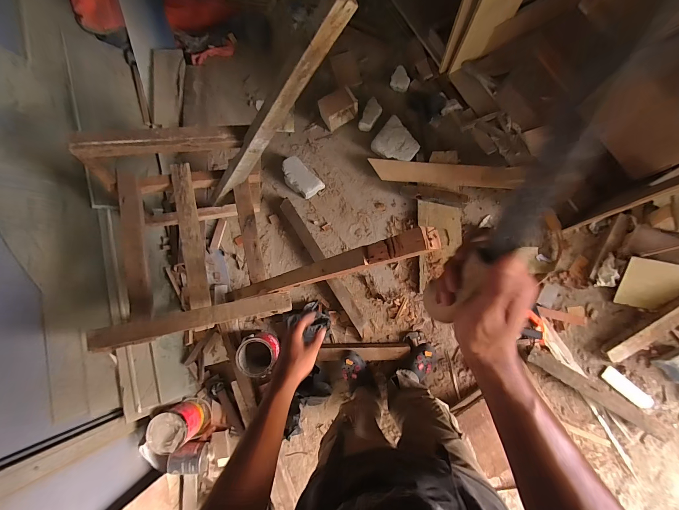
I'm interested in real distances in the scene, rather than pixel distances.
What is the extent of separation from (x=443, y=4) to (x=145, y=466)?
7.446 feet

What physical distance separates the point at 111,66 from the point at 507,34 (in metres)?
1.898

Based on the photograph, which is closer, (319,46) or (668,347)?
(319,46)

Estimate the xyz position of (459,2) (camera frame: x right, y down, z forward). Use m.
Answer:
(0.491, -1.031, 1.205)

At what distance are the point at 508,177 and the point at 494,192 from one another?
0.084 meters

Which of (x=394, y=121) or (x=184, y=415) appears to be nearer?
(x=184, y=415)

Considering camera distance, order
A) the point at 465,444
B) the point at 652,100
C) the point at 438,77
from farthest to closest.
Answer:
the point at 438,77, the point at 652,100, the point at 465,444

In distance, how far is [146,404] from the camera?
1170 millimetres

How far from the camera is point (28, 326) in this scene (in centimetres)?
97.1

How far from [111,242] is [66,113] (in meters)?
0.594

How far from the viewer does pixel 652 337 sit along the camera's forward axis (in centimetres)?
116.3

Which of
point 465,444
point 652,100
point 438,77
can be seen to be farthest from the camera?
point 438,77

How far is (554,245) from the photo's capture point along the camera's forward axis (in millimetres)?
1304

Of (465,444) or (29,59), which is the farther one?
(29,59)

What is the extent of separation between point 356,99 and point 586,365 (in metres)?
1.531

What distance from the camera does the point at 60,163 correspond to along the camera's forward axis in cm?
119.8

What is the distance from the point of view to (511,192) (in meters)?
1.300

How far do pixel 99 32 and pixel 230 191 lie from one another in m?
1.301

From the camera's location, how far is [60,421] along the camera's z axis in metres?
0.955

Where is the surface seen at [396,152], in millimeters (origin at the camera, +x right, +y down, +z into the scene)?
(270, -481, 1391)

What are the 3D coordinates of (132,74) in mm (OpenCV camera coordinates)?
(-1086, -946, 1548)

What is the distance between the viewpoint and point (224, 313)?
0.804m

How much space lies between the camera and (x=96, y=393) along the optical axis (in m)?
1.067
